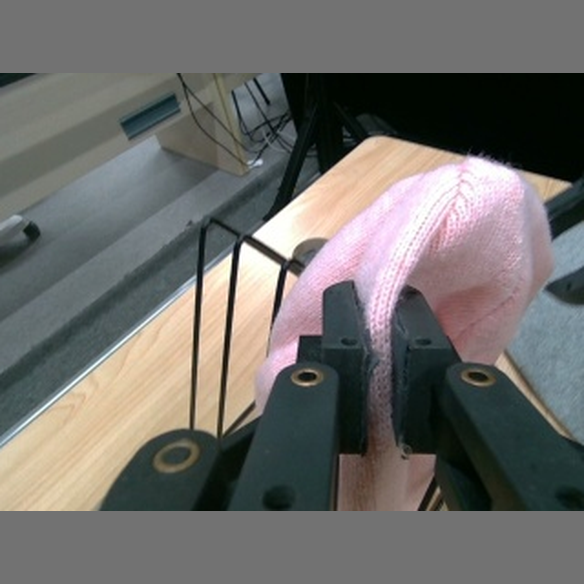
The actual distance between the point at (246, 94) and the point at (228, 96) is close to 0.6m.
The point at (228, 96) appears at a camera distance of 1.5m.
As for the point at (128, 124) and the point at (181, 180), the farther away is the point at (181, 180).
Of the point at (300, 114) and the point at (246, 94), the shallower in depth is the point at (300, 114).
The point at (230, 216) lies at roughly 1.5m from the camera.
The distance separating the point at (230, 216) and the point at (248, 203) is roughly 0.1m.
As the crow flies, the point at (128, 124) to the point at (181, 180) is 0.5m.
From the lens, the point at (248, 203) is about 1.5m away.
